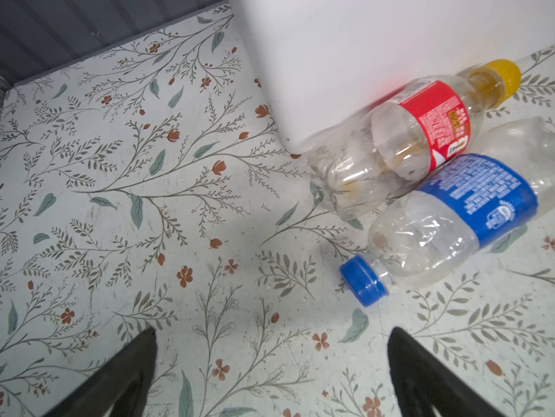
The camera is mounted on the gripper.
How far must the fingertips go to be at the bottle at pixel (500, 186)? I'd put it at 0.154 m.
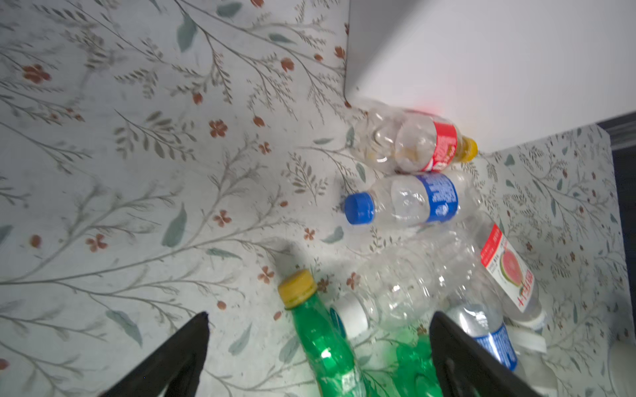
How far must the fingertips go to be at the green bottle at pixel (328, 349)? I'd put it at 0.085 m.
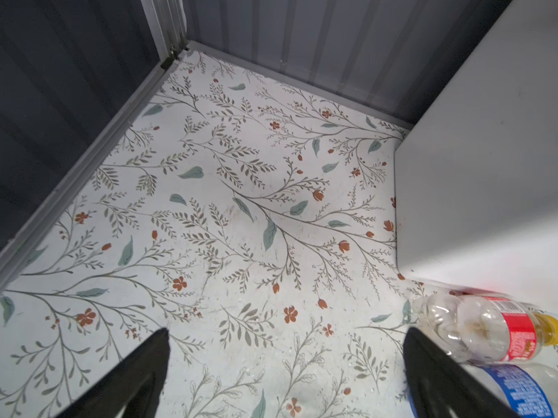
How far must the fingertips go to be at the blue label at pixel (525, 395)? I'd put it at 0.279 m.
